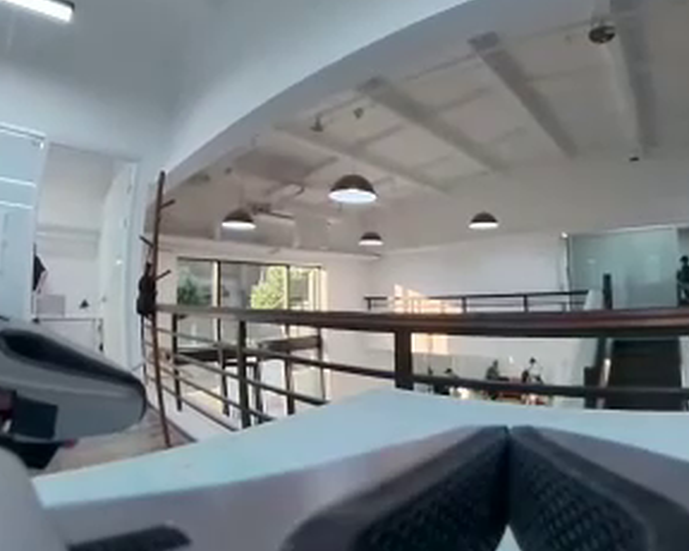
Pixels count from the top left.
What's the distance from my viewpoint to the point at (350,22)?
roughly 1.61 m
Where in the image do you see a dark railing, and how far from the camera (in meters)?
(520,322), 0.96 m
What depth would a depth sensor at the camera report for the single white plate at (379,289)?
single white plate not found
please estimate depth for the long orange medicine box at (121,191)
not visible
